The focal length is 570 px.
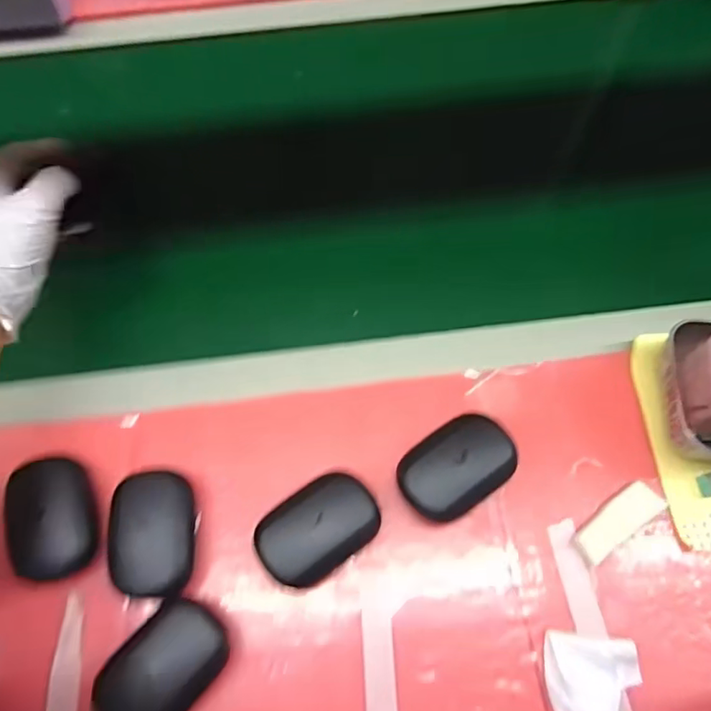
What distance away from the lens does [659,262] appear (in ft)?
2.35

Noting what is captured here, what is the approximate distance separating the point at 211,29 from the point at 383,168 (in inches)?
12.19

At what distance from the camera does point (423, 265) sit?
0.91 m

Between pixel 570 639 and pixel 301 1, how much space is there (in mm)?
704

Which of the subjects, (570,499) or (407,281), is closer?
(570,499)

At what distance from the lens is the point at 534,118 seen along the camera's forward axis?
80.9cm

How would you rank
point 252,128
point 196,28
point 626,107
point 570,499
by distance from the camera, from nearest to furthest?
point 570,499 < point 196,28 < point 626,107 < point 252,128

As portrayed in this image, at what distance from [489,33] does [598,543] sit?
0.68m

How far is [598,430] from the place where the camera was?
0.43 m

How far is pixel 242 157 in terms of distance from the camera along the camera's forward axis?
86.7cm

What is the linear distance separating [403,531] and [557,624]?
0.385 feet

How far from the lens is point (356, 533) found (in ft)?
1.23

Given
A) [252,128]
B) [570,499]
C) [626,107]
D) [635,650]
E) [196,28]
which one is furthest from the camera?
[252,128]

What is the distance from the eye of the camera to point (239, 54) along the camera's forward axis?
786 mm

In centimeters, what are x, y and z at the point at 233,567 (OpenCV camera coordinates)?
(-8.6, 14.9, 39.5)

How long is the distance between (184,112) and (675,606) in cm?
80.1

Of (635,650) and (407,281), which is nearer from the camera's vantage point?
(635,650)

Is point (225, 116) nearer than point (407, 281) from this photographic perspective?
Yes

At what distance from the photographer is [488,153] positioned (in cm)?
84.8

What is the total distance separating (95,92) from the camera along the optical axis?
723mm

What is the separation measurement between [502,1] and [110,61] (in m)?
0.48

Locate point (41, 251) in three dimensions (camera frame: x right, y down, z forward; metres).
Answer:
(-0.219, -0.072, 0.397)

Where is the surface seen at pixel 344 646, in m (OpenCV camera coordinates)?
(-0.008, 0.194, 0.371)
